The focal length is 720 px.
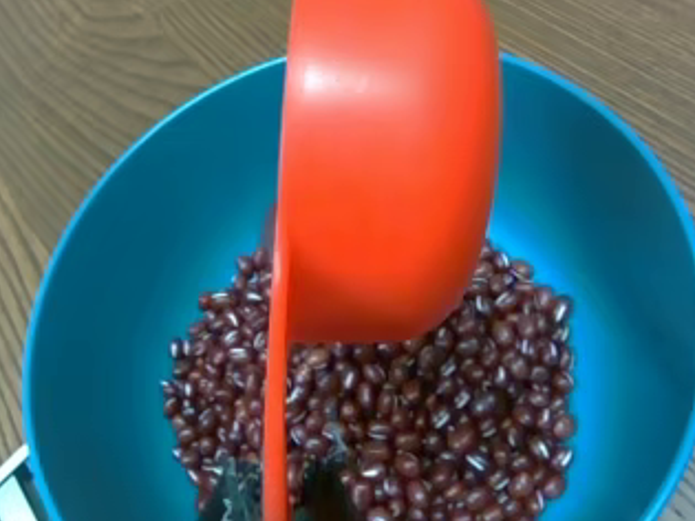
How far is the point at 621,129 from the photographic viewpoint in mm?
178

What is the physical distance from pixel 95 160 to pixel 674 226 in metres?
0.286

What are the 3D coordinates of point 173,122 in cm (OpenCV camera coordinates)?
(-5.4, -4.3, 21.7)

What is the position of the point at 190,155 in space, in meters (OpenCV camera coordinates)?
(-0.050, -0.033, 0.225)

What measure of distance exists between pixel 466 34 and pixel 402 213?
0.029 meters

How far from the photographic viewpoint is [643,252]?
7.20 inches

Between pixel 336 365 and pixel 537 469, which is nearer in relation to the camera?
pixel 537 469

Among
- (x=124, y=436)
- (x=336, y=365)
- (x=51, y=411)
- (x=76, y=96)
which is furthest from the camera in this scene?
(x=76, y=96)

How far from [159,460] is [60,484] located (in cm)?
4.3

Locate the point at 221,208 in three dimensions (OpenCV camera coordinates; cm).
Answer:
(-4.3, -1.8, 24.2)

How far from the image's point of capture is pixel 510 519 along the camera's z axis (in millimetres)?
193

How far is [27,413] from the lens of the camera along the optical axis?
0.573 feet

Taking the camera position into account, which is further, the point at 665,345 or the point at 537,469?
the point at 537,469

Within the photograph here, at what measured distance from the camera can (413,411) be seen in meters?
0.209

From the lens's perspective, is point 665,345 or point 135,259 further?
point 135,259

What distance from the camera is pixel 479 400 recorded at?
20.3cm

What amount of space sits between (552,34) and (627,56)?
36mm

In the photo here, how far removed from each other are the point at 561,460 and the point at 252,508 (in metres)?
0.140

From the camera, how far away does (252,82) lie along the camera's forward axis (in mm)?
220

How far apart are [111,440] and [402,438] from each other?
8.1 centimetres

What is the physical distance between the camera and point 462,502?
0.645ft

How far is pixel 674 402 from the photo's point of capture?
158 mm

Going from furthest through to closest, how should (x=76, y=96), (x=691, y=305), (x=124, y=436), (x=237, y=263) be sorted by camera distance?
(x=76, y=96)
(x=237, y=263)
(x=124, y=436)
(x=691, y=305)
